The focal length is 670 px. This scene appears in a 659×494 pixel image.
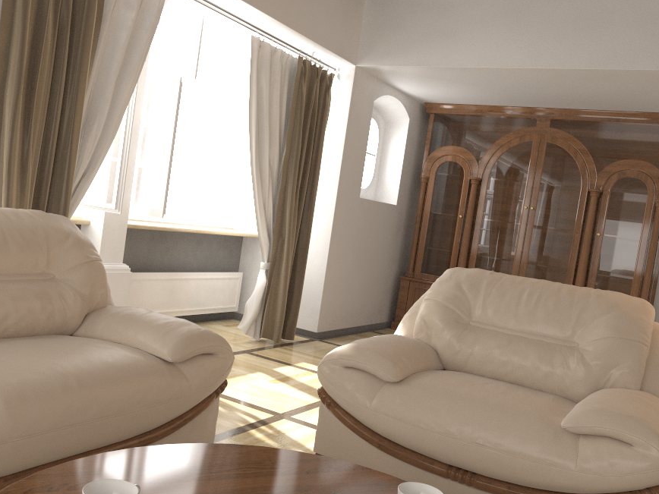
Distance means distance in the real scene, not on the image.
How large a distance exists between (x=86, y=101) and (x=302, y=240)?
2.31m

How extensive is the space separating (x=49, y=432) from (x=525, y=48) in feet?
13.8

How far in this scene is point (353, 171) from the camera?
5.79 meters

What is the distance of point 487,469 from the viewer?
236cm

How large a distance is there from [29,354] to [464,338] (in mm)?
1765

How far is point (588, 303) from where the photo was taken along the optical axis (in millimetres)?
2879

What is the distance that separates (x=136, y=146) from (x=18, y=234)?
1943mm

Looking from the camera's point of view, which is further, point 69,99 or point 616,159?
point 616,159

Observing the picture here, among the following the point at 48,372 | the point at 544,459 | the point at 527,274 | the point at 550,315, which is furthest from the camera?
the point at 527,274

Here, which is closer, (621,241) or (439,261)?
(621,241)

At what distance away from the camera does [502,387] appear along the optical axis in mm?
2649

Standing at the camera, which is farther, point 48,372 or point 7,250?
point 7,250

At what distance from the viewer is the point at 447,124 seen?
21.9ft

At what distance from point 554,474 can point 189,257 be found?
12.5 ft

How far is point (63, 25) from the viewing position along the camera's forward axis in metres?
3.28

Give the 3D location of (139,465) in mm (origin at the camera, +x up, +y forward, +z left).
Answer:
(-524, 1601, 456)

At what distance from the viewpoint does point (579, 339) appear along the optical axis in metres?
2.82

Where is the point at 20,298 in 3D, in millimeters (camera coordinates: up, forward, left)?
(-184, 2377, 1099)

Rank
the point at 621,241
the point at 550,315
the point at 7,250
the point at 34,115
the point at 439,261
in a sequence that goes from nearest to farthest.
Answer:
the point at 7,250
the point at 550,315
the point at 34,115
the point at 621,241
the point at 439,261

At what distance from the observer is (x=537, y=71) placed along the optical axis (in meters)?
4.93

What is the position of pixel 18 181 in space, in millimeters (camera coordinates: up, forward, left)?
(306, 3132, 1456)

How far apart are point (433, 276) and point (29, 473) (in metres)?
5.16

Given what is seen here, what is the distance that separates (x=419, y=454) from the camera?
252cm
